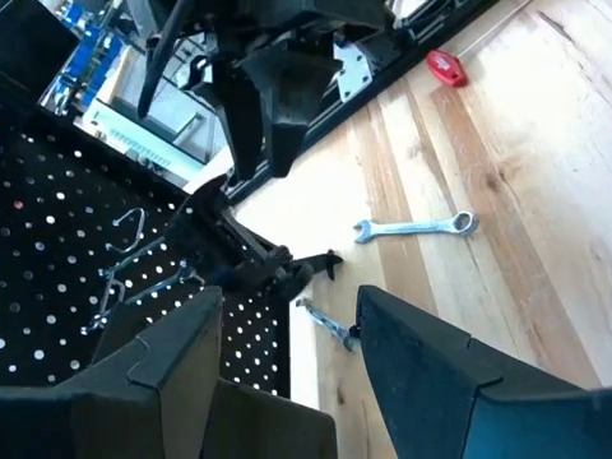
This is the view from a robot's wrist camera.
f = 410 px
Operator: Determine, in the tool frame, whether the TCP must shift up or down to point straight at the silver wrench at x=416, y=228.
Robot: down
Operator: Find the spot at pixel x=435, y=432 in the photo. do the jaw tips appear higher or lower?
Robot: higher
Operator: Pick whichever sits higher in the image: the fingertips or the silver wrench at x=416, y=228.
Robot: the silver wrench at x=416, y=228
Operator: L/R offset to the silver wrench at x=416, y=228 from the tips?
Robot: right by 5.7 in
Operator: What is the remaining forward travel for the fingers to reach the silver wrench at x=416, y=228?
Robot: 11.2 in
